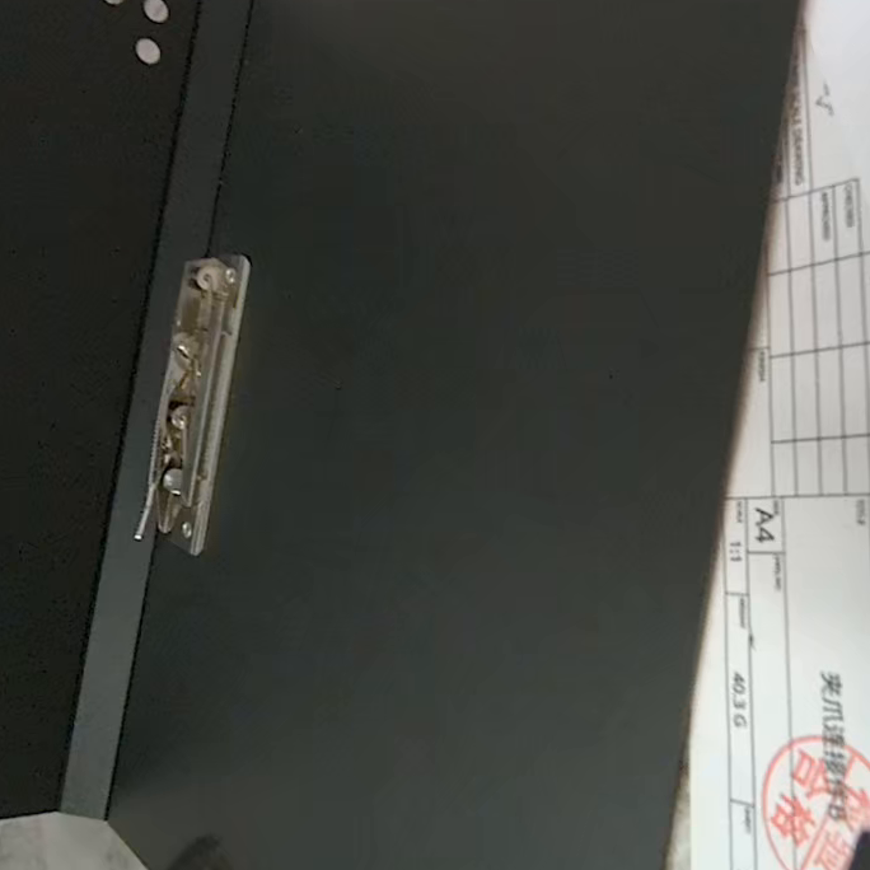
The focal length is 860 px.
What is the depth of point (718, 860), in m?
0.156
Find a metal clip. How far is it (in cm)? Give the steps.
Position in the image: (221, 275)
Edges: (170, 539), (221, 257)
Apparent span = √((221 − 170)² + (539 − 257)²) = 287 px
Real span ≈ 9.8 cm
Depth = focal length × real span ÷ apparent span = 860 × 9.8 ÷ 287 = 29.4 cm
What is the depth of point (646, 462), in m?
0.176
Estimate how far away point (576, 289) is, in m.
0.195
